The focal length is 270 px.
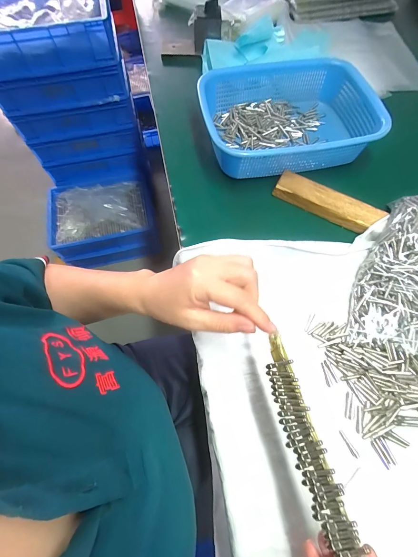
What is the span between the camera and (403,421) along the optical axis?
317mm

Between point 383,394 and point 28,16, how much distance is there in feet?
4.164

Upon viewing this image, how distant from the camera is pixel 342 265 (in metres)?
0.399

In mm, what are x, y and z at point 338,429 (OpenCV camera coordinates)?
(151, 176, 318)

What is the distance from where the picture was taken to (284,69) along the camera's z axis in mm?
476

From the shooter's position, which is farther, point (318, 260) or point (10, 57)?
point (10, 57)

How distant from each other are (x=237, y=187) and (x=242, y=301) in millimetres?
303

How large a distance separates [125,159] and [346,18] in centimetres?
83.4

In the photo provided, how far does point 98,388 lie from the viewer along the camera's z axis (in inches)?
8.37

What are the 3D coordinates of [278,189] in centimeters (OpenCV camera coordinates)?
(11.1, -14.2, 43.5)

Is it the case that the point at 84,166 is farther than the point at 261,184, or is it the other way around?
the point at 84,166

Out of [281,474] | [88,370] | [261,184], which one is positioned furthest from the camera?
[261,184]

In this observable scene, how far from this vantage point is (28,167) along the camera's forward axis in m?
1.489

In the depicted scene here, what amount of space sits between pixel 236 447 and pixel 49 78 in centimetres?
105.1

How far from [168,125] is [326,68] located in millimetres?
298

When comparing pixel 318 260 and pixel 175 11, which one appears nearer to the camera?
pixel 318 260

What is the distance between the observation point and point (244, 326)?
0.749 feet

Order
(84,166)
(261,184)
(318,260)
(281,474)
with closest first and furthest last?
(281,474) → (318,260) → (261,184) → (84,166)

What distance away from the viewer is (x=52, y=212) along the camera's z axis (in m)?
1.116

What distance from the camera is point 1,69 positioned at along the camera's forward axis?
764mm

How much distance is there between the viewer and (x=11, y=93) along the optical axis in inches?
32.35

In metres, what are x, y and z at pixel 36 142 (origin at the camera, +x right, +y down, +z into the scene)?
(-0.610, -0.482, 0.963)

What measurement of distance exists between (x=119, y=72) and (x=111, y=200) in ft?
1.373
